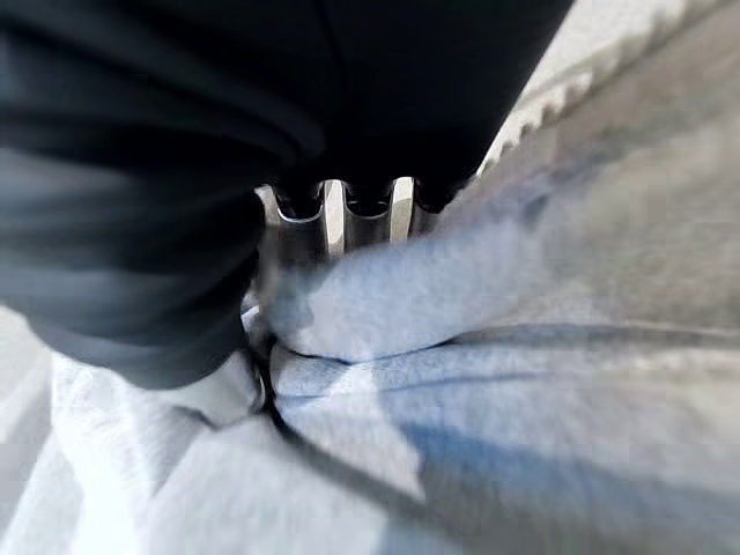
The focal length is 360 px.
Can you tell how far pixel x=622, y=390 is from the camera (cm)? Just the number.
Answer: 8.9
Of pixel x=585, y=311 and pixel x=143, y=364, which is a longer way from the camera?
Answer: pixel x=585, y=311
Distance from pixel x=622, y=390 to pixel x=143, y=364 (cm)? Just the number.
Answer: 10.9
